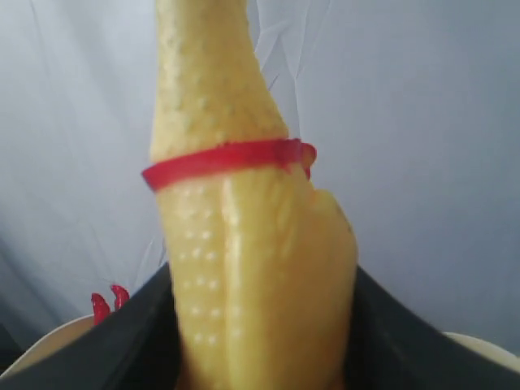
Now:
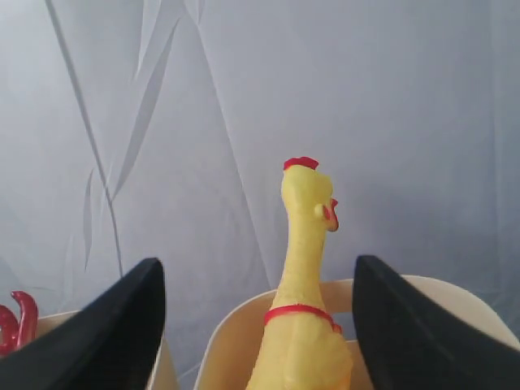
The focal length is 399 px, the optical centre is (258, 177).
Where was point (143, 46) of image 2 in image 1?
hidden
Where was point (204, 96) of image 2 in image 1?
hidden
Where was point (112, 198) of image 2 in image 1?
hidden
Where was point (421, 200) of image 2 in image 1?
[481, 268]
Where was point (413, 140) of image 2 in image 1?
[481, 210]
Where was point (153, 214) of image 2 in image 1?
hidden
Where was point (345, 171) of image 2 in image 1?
[410, 228]
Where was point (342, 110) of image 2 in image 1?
[415, 173]
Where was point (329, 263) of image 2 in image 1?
hidden
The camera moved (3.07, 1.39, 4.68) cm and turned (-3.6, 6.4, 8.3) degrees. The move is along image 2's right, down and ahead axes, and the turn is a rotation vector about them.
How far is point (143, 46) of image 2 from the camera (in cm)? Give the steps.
In image 1: hidden, so can't triangulate
Estimated depth ≈ 37.3 cm
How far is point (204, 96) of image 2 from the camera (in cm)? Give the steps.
In image 1: hidden, so can't triangulate
Estimated depth ≈ 38.8 cm
